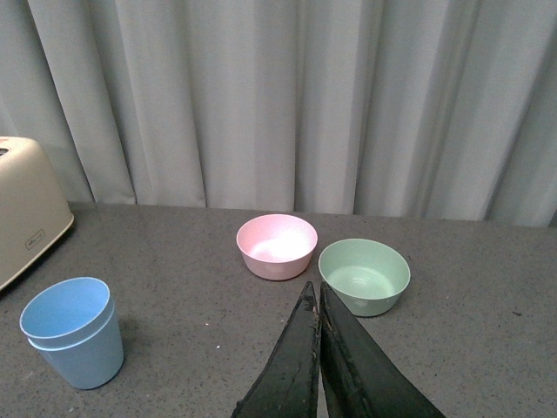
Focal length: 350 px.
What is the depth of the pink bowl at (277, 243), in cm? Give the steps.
Physical size ≈ 11.3 cm
Opposite edges: (238, 247), (314, 247)
Size in the image = 314 - 238 = 76 px
Distance from the camera = focal length · physical size / size in the image = 350 · 11.3 / 76 = 52.0 cm
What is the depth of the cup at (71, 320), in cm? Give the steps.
Physical size ≈ 11.3 cm
Opposite edges: (51, 287), (109, 380)
Size in the image = √((109 - 51)² + (380 - 287)²) = 110 px
Distance from the camera = focal length · physical size / size in the image = 350 · 11.3 / 110 = 36.0 cm
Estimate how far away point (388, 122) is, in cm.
59.4
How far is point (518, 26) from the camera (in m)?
0.484
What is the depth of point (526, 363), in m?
0.383
